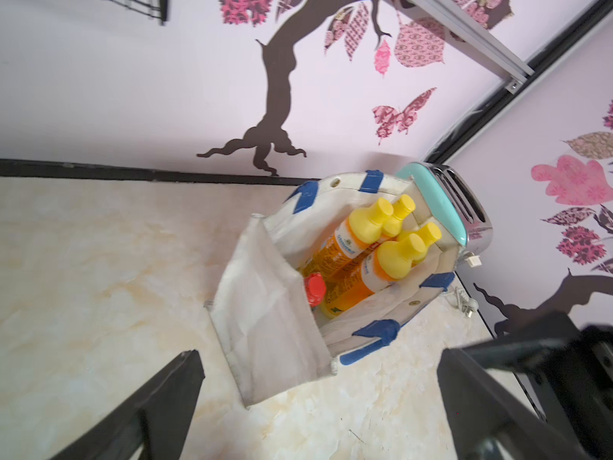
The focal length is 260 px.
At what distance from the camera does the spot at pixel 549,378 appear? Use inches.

7.4

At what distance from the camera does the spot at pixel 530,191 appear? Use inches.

26.7

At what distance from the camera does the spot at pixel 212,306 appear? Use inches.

16.0

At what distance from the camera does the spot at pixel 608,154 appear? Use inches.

21.5

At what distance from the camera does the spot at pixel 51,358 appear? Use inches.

12.3

